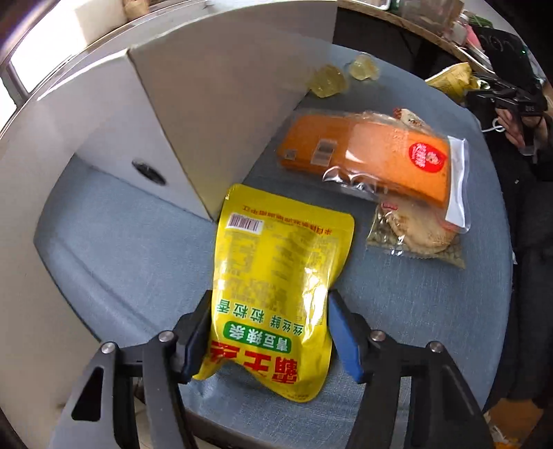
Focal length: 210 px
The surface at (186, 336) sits 7.8 cm from the camera.
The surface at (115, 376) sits 5.1 cm from the camera.
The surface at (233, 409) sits 11.3 cm from the camera.
